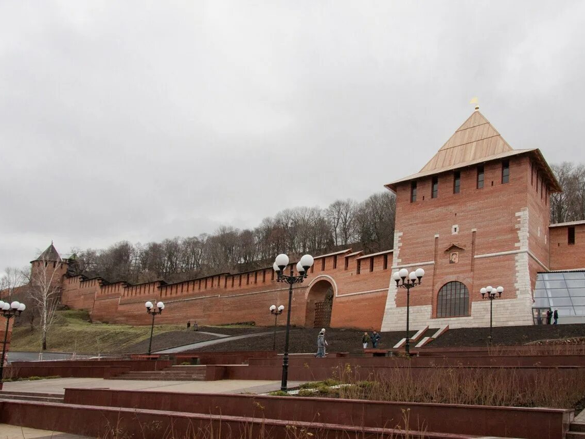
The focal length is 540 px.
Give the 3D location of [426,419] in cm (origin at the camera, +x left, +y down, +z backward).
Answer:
(-155, 230, -625)

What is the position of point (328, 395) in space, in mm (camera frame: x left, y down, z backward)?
(-566, 2766, -8515)

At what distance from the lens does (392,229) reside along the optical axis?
55557mm

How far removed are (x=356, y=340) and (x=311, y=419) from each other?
19.0 m

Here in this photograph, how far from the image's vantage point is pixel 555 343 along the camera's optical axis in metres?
16.7

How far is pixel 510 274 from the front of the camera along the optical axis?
24.3m

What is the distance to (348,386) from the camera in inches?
335

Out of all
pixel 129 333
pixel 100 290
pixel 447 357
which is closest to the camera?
pixel 447 357

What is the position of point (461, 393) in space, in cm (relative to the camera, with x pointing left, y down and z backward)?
(-237, 245, -760)

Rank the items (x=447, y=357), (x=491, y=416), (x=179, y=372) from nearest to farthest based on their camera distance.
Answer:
(x=491, y=416) < (x=447, y=357) < (x=179, y=372)

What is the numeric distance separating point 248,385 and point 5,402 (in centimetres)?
524

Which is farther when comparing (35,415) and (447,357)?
(447,357)

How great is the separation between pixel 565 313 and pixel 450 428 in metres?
19.2

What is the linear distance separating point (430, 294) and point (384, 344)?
4517 mm

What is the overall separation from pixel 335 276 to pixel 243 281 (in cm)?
955

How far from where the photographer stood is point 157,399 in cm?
870

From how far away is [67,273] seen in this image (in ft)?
213

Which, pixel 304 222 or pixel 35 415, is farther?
pixel 304 222

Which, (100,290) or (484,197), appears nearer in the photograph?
(484,197)

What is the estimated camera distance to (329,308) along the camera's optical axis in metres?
37.0

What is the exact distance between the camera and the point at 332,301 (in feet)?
119

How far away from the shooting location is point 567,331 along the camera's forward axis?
19011 mm

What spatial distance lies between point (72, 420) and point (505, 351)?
1039cm
